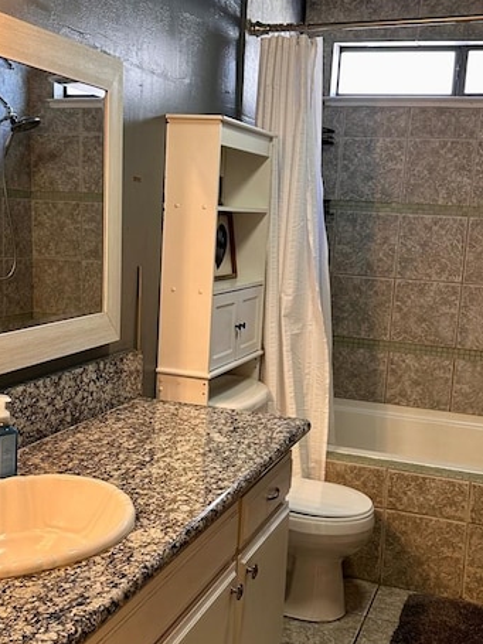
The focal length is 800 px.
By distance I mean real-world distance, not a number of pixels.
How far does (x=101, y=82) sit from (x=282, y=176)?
3.74ft

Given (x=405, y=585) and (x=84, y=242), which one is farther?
(x=405, y=585)

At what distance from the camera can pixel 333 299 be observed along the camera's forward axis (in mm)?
4063

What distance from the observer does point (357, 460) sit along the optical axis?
3.18m

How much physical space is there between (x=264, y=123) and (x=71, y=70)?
1.29m

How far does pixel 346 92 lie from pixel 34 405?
2737 millimetres

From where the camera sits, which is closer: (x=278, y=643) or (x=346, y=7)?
(x=278, y=643)

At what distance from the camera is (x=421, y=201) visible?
12.8 feet

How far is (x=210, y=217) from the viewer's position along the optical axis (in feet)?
8.50

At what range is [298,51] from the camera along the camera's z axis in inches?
125

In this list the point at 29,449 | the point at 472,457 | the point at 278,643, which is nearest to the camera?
the point at 29,449

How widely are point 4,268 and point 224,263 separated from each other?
1238mm

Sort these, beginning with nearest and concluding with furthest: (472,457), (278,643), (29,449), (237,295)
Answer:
(29,449) < (278,643) < (237,295) < (472,457)

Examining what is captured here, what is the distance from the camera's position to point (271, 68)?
3216mm

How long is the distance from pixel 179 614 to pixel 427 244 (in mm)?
2702

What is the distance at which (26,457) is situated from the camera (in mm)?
1865

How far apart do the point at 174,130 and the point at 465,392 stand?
6.88ft

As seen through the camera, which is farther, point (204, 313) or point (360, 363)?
point (360, 363)

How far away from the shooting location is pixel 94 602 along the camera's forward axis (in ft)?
4.01

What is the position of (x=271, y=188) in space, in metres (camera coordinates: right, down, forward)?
(0.12, -0.52, 3.11)

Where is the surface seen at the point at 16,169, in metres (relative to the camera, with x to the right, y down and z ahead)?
(-0.53, -0.36, 1.88)

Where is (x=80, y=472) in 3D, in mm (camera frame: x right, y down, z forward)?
(-360, 334, 1775)

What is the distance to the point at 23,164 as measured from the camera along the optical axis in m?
1.91
